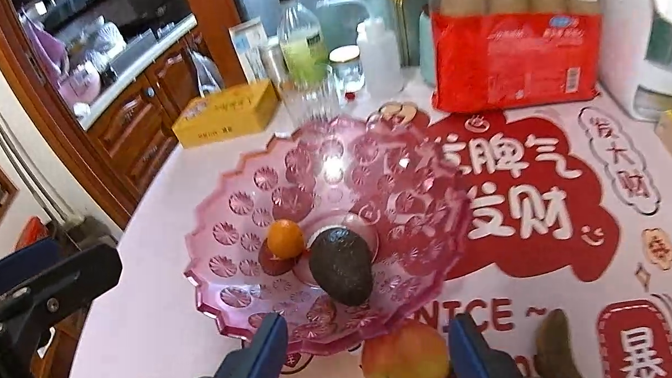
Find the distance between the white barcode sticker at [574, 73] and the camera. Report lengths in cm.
Approximately 40.7cm.
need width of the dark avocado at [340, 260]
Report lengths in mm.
Approximately 55mm.
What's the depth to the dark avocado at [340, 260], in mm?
Approximately 287mm.
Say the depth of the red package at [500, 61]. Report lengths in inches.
Approximately 15.5in.
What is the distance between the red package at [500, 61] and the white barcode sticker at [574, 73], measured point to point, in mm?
Approximately 138mm.
